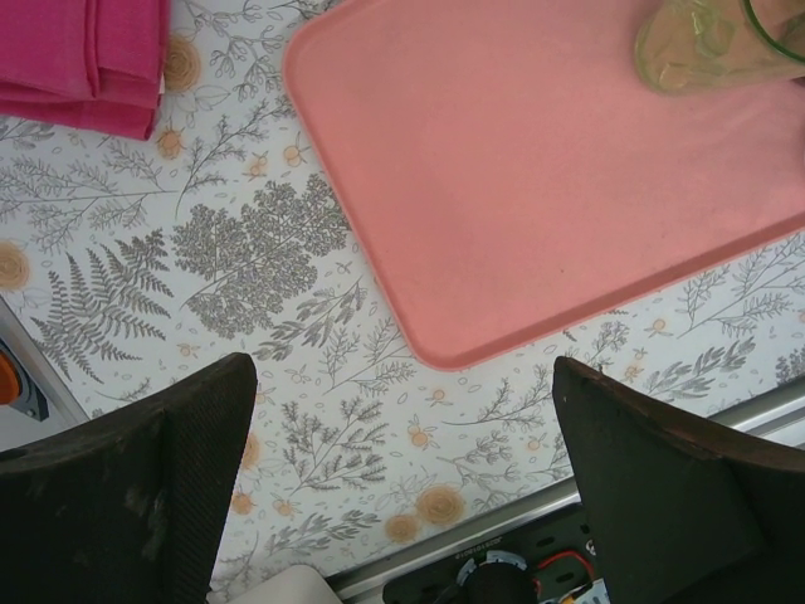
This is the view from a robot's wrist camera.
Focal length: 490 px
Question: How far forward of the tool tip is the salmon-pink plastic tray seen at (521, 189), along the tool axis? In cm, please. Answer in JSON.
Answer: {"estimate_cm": 21.0}

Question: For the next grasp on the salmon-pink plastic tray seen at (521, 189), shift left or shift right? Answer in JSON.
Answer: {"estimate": "right"}

